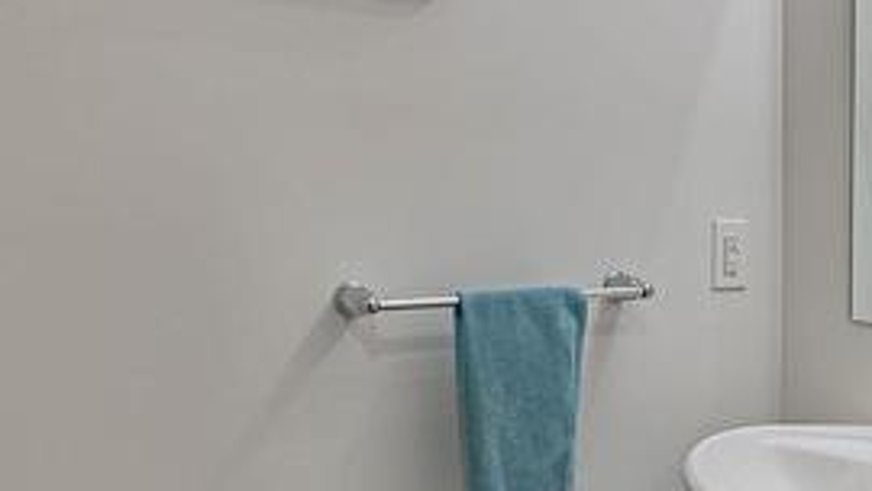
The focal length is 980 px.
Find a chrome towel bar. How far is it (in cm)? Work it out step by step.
Location: (447, 302)
Edge pixels: (334, 305), (657, 292)
Size in the image = √((657 - 334)² + (305 - 292)²) = 323 px
Physical size ≈ 40.0 cm
Distance from the camera = focal length × physical size / size in the image = 980 × 40.0 / 323 = 121.4 cm
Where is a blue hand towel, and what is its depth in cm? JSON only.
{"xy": [518, 402], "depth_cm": 125.8}
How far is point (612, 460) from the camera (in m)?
1.424
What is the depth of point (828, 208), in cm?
149.3
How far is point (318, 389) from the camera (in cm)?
121.6
